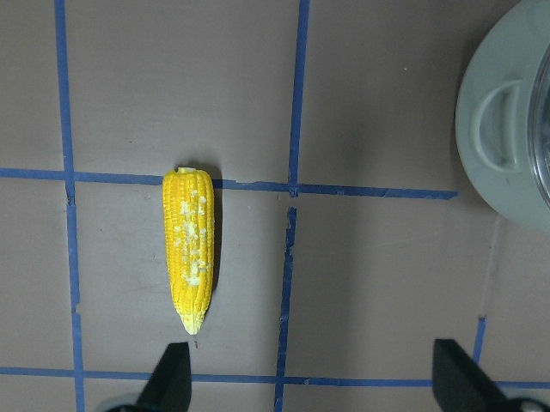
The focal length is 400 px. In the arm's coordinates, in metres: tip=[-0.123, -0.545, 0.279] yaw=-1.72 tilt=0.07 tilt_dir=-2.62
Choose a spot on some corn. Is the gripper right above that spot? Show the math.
Corn: pixel (187, 192)
Where the gripper would land: (278, 215)
Error right in the picture ≈ -0.088 m
Error up in the picture ≈ 0.035 m
Picture right, in the arm's axes = (cos(yaw), sin(yaw)) = (cos(-1.72), sin(-1.72)) = (-0.149, -0.989)
Picture up, in the arm's axes = (-sin(yaw), cos(yaw)) = (0.989, -0.149)
Move = error right * picture right + error up * picture up = -0.088 * (-0.149, -0.989) + 0.035 * (0.989, -0.149) = (0.048, 0.082) m
Target = tip + move = (-0.123, -0.545) + (0.048, 0.082) = (-0.075, -0.463) m
Distance to move = sqrt(0.048^2 + 0.082^2) = 0.095 m
Lined up (within 0.02 m)? 0.095 >= 0.02, so no
